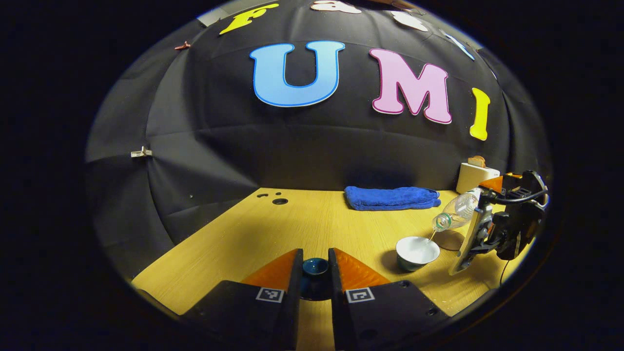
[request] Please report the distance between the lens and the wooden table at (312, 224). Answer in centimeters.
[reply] 37.6
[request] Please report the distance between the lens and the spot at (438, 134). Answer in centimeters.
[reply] 41.7
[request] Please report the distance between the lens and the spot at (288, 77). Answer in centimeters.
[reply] 39.4
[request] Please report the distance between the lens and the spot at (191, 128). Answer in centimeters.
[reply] 45.5
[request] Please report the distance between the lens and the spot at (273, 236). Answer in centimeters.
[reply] 31.3
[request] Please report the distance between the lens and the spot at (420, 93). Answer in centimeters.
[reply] 36.3
